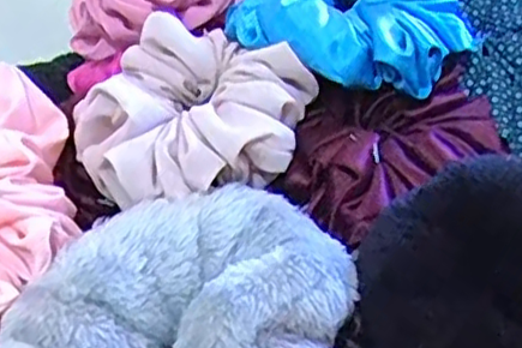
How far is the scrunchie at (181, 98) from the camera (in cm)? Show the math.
Edge pixels: (74, 110), (306, 110)
Real span ≈ 9.9 cm
Span in the image = 306 − 74 = 232 px
Focal length ≈ 750 px
Depth = focal length × real span / span in the image = 750 × 9.9 / 232 = 32.0 cm
